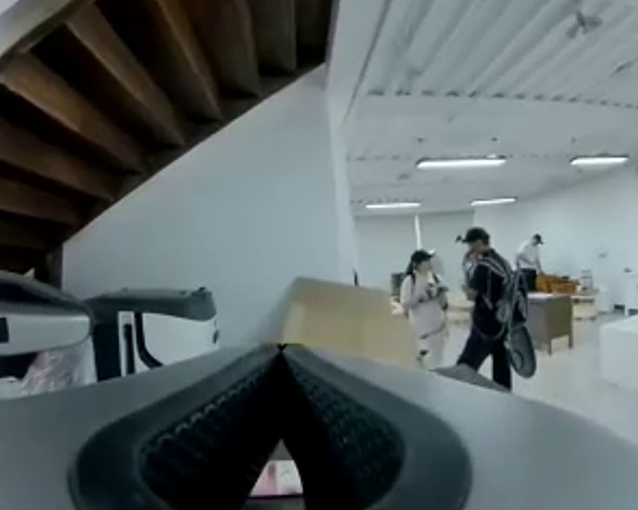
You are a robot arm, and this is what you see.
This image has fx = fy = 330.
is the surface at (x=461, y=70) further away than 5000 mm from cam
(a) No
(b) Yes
(a) No
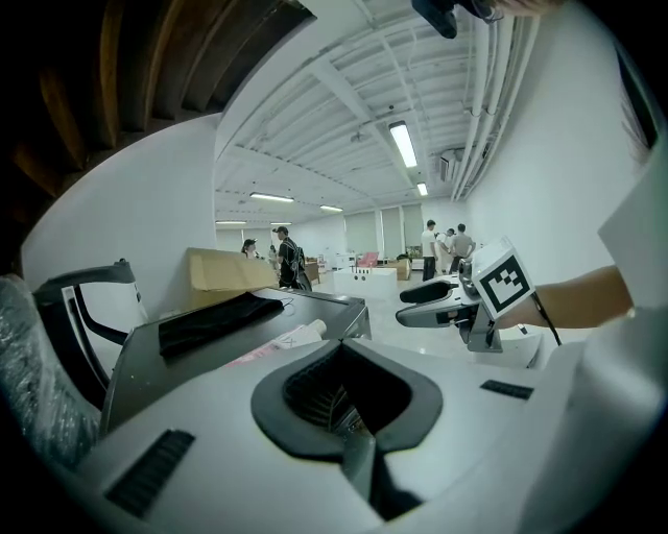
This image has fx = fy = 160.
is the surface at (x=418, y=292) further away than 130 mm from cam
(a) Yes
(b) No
(a) Yes
